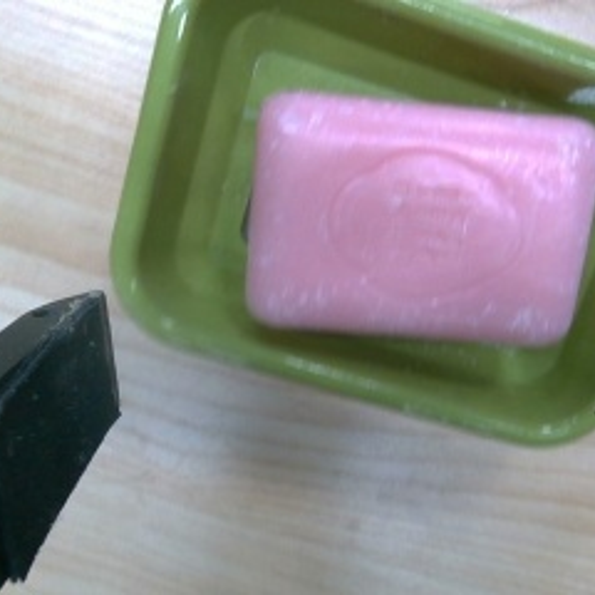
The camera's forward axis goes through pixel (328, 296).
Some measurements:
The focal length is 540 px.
Operator: Along the camera axes (x right, y down, z forward), how far is the pink soap bar from the camera in each direction? Give signed values in inches.
Robot: [0.8, -0.7, 4.4]
